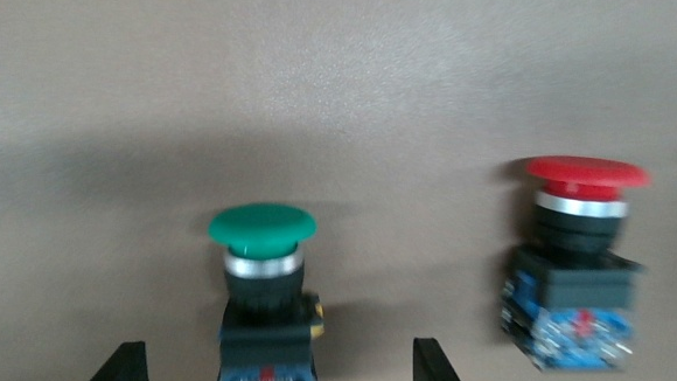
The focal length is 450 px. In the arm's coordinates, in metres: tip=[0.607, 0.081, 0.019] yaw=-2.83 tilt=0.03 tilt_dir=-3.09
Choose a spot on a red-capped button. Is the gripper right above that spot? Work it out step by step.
Red-capped button: pixel (578, 178)
Where the gripper would land: (279, 347)
Offset right in the picture ≈ 0.105 m
Offset up in the picture ≈ 0.062 m
Picture right, in the arm's axes = (cos(yaw), sin(yaw)) = (cos(-2.83), sin(-2.83)) = (-0.952, -0.307)
Picture up, in the arm's axes = (-sin(yaw), cos(yaw)) = (0.307, -0.952)
Move = offset right · picture right + offset up · picture up = 0.105 · (-0.952, -0.307) + 0.062 · (0.307, -0.952) = (-0.081, -0.091) m
New position = tip + move = (0.607, 0.081) + (-0.081, -0.091) = (0.526, -0.010) m
Distance to move = √((-0.081)² + (-0.091)²) = 0.122 m
Lined up (within 0.02 m)? 0.122 ≥ 0.02, so no
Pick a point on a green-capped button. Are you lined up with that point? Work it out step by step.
Green-capped button: pixel (262, 230)
Where the gripper would land: (279, 347)
Offset right in the picture ≈ -0.005 m
Offset up in the picture ≈ 0.045 m
Picture right, in the arm's axes = (cos(yaw), sin(yaw)) = (cos(-2.83), sin(-2.83)) = (-0.952, -0.307)
Picture up, in the arm's axes = (-sin(yaw), cos(yaw)) = (0.307, -0.952)
Move = offset right · picture right + offset up · picture up = -0.005 · (-0.952, -0.307) + 0.045 · (0.307, -0.952) = (0.019, -0.041) m
New position = tip + move = (0.607, 0.081) + (0.019, -0.041) = (0.626, 0.040) m
Distance to move = √(0.019² + (-0.041)²) = 0.045 m
Lined up (within 0.02 m)? 0.045 ≥ 0.02, so no
